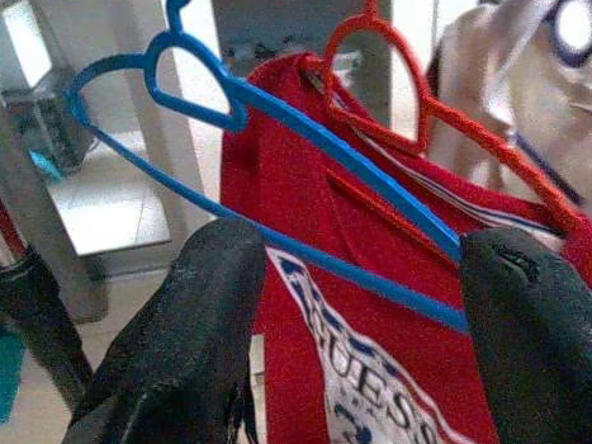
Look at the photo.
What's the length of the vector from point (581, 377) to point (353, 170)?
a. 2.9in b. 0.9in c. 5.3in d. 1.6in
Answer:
c
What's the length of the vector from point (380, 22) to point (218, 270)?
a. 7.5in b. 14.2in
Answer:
a
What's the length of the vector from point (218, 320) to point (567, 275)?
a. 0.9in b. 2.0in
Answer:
b
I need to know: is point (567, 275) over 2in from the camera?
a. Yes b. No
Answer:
a
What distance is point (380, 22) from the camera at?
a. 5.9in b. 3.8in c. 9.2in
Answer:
c
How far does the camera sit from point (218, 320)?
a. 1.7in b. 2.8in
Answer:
b
